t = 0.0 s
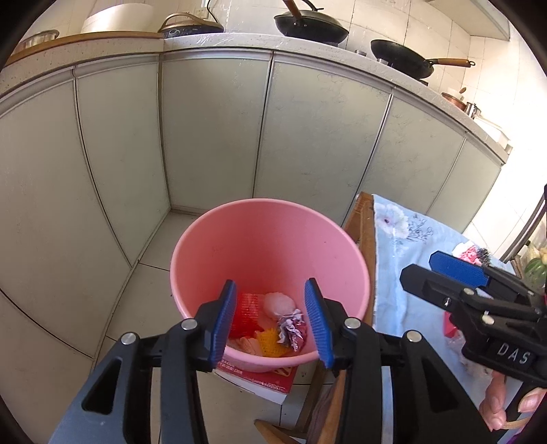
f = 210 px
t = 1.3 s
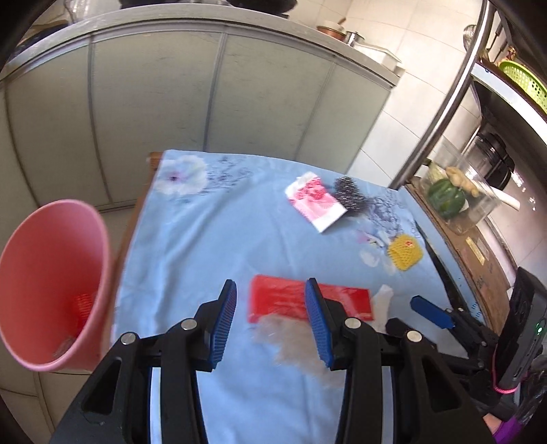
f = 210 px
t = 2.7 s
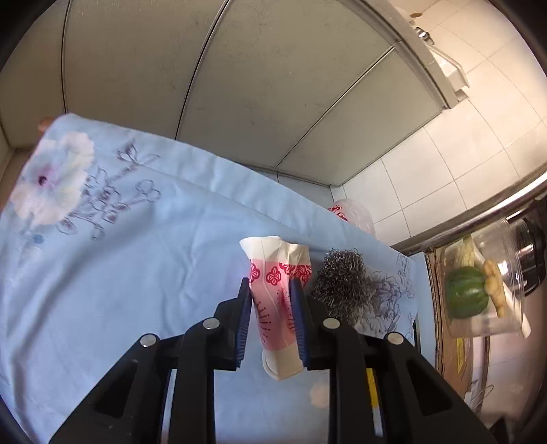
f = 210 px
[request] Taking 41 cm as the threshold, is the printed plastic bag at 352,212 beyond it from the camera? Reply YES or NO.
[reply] YES
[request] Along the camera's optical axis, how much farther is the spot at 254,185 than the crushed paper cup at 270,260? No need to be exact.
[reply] 5 cm
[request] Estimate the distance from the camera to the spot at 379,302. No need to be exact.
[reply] 22 cm
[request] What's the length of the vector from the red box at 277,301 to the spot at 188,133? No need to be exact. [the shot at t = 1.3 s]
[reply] 65 cm
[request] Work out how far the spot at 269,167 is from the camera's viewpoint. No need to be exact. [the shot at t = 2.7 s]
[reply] 81 cm
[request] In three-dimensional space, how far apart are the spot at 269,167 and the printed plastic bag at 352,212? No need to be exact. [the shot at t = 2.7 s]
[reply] 37 cm
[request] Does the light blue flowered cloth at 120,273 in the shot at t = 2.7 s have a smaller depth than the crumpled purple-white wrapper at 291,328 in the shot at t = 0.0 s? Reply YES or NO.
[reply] YES
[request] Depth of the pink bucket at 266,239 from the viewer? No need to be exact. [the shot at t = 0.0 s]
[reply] 33 cm
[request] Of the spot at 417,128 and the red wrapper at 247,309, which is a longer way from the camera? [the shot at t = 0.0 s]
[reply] the spot at 417,128
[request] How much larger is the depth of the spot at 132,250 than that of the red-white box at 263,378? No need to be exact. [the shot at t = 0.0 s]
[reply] 30 cm
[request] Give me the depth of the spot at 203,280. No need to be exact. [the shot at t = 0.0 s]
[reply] 27 cm
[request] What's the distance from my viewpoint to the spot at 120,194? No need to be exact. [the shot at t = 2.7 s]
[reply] 12 cm
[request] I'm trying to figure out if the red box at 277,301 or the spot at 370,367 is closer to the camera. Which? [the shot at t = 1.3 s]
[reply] the spot at 370,367
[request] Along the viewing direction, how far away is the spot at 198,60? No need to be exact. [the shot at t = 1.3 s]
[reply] 42 cm
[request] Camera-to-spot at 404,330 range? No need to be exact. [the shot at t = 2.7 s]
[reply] 22 cm
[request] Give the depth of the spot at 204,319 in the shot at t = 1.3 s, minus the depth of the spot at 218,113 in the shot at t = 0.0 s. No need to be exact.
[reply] -52 cm
